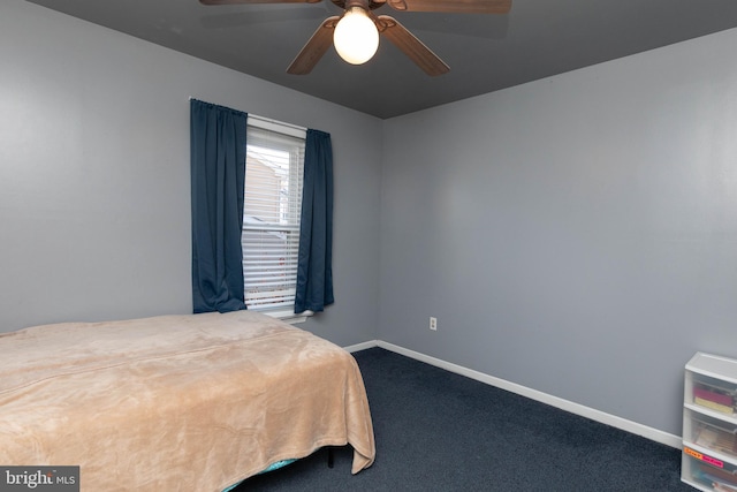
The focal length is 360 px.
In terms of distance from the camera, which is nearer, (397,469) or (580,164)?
(397,469)

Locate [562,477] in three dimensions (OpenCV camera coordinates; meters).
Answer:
(1.05, 1.25, 1.93)

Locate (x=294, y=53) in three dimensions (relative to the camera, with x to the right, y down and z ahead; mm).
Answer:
(-533, -1379, 2564)

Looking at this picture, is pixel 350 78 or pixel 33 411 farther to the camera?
pixel 350 78

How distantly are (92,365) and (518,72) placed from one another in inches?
126

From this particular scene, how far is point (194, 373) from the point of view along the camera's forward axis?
5.13 feet

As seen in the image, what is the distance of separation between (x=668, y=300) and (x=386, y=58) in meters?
2.47

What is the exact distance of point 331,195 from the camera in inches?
136

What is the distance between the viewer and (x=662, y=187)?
7.52 feet

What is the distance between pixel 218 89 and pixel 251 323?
1825 mm

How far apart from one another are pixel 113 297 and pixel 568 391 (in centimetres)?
330

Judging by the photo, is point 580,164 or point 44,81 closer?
point 44,81

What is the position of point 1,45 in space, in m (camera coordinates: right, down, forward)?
(-2.07, -1.13, 2.02)

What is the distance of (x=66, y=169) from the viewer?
7.26 feet

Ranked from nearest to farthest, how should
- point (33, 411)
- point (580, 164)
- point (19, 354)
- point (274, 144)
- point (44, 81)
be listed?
point (33, 411)
point (19, 354)
point (44, 81)
point (580, 164)
point (274, 144)

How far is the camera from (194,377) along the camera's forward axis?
153 centimetres

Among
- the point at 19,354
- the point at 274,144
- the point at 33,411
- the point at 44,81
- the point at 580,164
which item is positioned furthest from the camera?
the point at 274,144

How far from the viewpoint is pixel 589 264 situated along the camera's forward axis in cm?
259

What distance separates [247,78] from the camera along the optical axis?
116 inches

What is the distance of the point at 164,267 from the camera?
258cm

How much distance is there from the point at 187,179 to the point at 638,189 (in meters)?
3.17

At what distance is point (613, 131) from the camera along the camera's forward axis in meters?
2.49

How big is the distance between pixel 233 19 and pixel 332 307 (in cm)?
251
